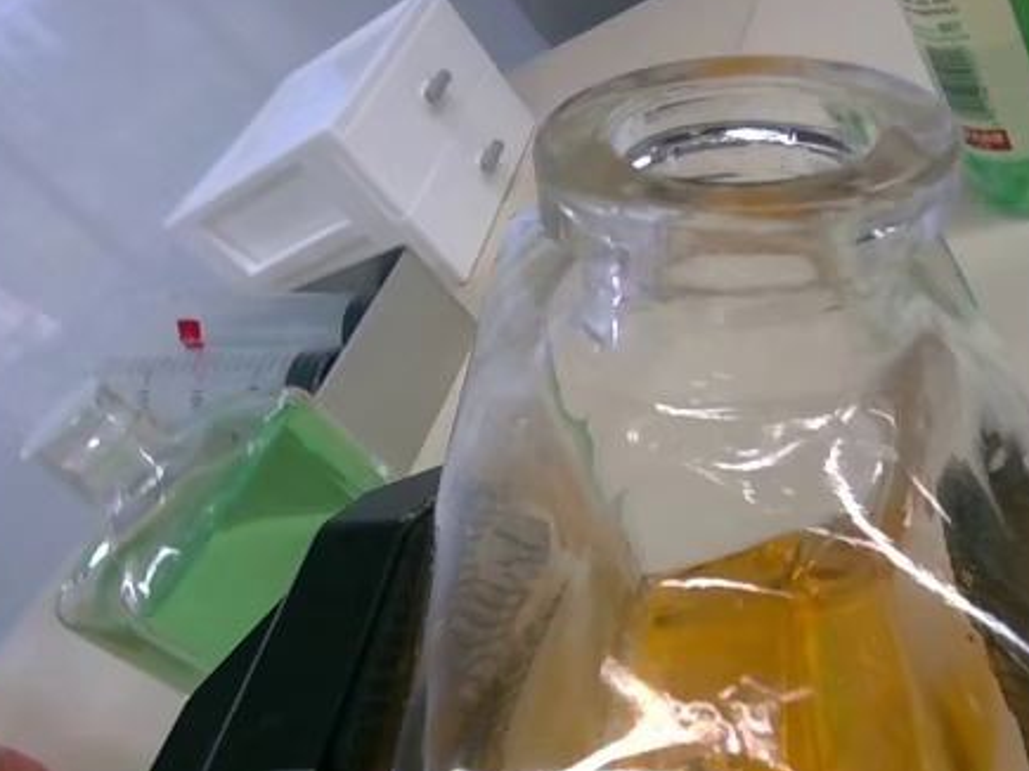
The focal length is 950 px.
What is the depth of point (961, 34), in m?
0.26
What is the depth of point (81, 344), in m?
0.69
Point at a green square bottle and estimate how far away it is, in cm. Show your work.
Location: (214, 507)
Opposite edges: (60, 619), (266, 400)
Size in pixels = √((266 - 60)² + (619 - 400)²) = 301 px
Actual size ≈ 8.7 cm
Depth = focal length × actual size / size in pixels = 950 × 8.7 / 301 = 27.5 cm
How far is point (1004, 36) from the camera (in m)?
0.26
